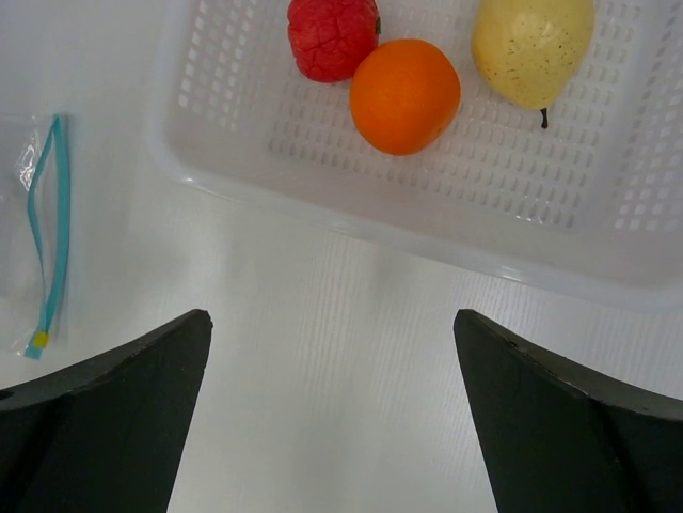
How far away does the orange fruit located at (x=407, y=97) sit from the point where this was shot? 26.7 centimetres.
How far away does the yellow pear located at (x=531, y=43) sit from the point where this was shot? 25.7 centimetres.
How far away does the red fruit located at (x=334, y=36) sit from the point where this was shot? 28.3 centimetres.
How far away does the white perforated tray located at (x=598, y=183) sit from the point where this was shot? 31.3 centimetres.
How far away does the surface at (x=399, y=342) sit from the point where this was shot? 34.8 centimetres.
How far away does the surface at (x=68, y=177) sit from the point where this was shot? 39.4 centimetres.
